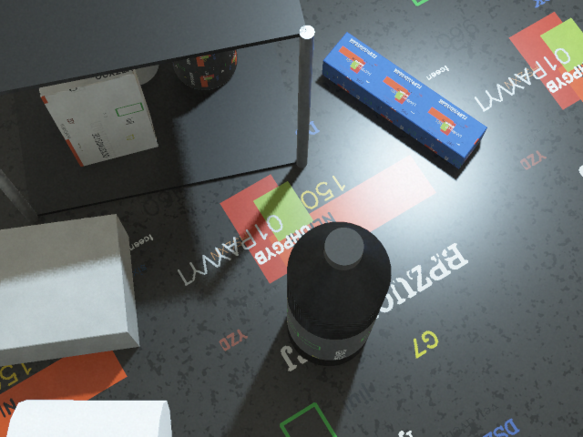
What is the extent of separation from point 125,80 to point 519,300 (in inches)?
18.69

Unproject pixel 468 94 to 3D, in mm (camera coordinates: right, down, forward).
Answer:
(203, -142, 1135)

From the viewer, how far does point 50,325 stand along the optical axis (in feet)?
3.180

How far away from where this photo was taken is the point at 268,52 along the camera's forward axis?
1.142 m

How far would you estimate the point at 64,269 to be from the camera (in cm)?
98.6

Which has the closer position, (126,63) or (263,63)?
(126,63)

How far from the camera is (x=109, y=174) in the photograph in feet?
3.600

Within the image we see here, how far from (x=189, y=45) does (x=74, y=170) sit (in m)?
0.339

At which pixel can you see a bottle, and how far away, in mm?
[335,291], 792 mm

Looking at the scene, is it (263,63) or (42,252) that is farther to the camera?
(263,63)

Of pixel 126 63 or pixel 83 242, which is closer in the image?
pixel 126 63

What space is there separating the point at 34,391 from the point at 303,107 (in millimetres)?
409

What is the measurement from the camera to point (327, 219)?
1.089 m

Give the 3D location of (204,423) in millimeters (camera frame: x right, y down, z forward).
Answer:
(-90, 212, 1023)

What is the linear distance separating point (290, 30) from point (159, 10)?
0.109 metres

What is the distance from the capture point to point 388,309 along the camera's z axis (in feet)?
3.478

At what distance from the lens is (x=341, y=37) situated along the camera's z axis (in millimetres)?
1155

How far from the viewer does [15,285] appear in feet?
3.219
